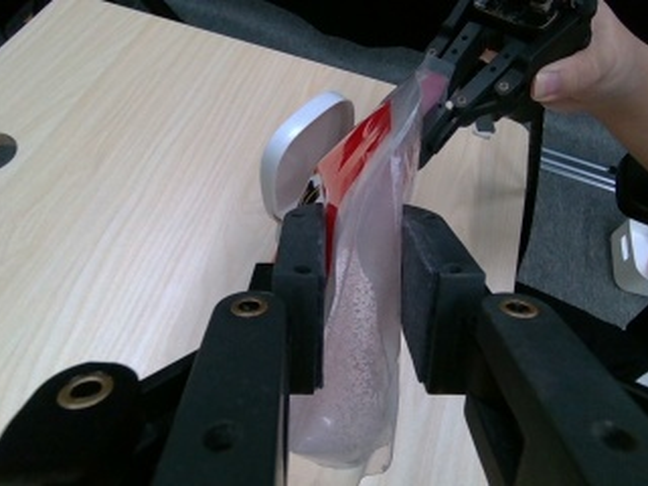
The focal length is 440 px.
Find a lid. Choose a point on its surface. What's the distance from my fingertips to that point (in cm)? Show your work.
Where the fingertips would meet: at (370, 250), depth ~ 11.2 cm
Lid: at (318, 126), depth ~ 25.5 cm
Ahead = object depth - fingertip depth = 25.5 - 11.2 = 14.3 cm
Right of the fingertips ~ -1.7 cm
Down from the fingertips ~ -7.0 cm
Straight-line distance = sqrt(ahead**2 + right**2 + down**2) = sqrt(14.3**2 + (-1.7)**2 + (-7.0)**2) = 16.0 cm
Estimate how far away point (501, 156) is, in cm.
48.1
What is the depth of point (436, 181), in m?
0.456
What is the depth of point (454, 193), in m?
0.450
